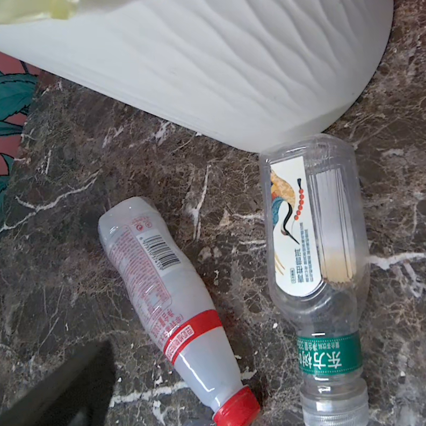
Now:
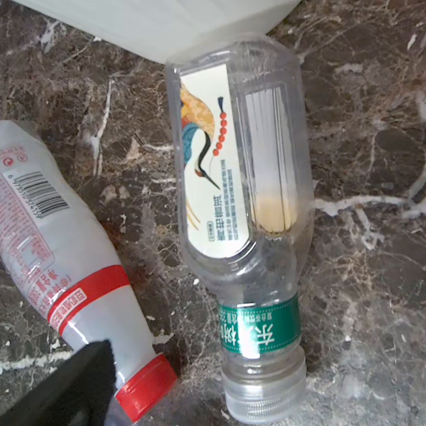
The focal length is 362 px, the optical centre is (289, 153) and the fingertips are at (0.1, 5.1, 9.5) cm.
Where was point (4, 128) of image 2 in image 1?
[135, 202]
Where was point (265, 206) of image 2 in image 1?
[331, 260]
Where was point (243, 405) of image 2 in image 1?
[317, 419]
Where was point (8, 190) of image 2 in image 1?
[139, 248]
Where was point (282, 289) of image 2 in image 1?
[346, 328]
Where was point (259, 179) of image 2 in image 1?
[326, 239]
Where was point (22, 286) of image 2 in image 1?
[147, 323]
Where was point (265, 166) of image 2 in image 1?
[331, 228]
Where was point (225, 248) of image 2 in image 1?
[304, 288]
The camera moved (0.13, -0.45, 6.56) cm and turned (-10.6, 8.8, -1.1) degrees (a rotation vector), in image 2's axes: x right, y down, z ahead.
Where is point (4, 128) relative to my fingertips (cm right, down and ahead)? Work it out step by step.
Match in image 1: (135, 202)
Lens distortion: small
With the camera's turn undone = (135, 202) rotated by (10.6, -8.8, 1.1) degrees = (65, 132)
Disparity in x = 65 - 4 = 61 px
Pixels from centre = 65 - 289 = -224 px
Depth = (focal length * move right - pixels from centre * move ahead) / disparity = (362 * 0.13 - (-224) * 6.56) / 61 = (47.06 - (-1469.44)) / 61 = 1516.5 / 61 = 24.9 cm
Right of the camera: about -19.7 cm
Down from the camera: about -1.6 cm
Offset = (right, down, depth) - fingertips = (-19.7, -1.6, 24.9) - (0.1, 5.1, 9.5) = (-19.8, -6.7, 15.4) cm
Between the fingers? no
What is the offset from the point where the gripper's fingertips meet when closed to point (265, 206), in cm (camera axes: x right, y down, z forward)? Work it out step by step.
Match in image 1: (331, 260)
Lens distortion: small, but non-square pixels can throw off triangulation
Depth by eye: about 15.4 cm
Right of the camera: about -1.0 cm
Down from the camera: about 2.1 cm
Offset = (right, down, depth) - fingertips = (-1.0, 2.1, 15.4) - (0.1, 5.1, 9.5) = (-1.1, -3.0, 5.9) cm
Between the fingers? no
